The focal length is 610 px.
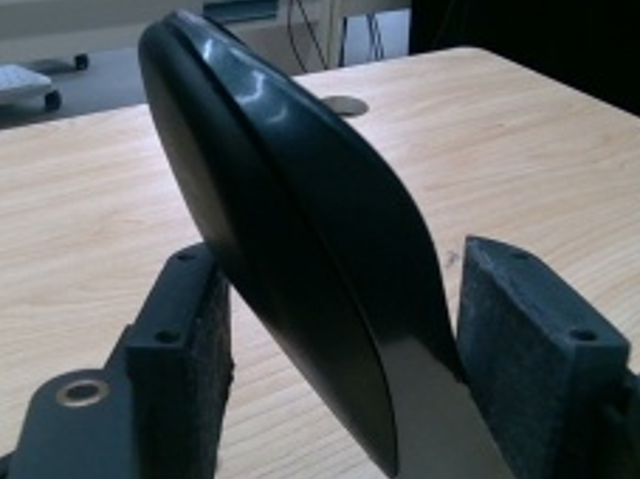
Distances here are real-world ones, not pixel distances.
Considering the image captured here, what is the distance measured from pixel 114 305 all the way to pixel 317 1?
150.0cm

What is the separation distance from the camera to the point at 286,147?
0.073 m

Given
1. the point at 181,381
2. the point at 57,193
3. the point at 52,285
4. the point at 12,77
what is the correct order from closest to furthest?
the point at 181,381, the point at 52,285, the point at 57,193, the point at 12,77

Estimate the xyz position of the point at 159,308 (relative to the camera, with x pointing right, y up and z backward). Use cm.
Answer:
(-2.1, -0.9, -8.0)

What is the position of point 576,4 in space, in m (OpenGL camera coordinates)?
(0.536, 0.494, -1.327)

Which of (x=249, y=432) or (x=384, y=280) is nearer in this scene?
(x=384, y=280)

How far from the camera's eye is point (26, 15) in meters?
1.364

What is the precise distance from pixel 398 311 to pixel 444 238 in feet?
1.152

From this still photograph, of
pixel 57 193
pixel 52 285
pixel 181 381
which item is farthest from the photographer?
pixel 57 193

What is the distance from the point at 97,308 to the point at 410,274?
0.300 metres

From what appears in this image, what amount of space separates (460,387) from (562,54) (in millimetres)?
1471

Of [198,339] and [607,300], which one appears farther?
[607,300]

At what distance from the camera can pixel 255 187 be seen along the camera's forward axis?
0.245 ft

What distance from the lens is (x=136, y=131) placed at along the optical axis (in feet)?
1.725

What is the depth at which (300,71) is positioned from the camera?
5.874 feet

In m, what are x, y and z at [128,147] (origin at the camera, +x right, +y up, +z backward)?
(-0.160, 0.076, -0.500)

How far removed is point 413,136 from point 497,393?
0.476m

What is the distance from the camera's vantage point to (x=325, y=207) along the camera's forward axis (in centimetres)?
7.5

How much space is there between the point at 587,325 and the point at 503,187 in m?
0.425

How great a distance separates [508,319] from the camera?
0.087 m

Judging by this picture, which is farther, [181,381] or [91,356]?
[91,356]

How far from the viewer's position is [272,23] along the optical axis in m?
1.741

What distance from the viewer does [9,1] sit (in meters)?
1.324
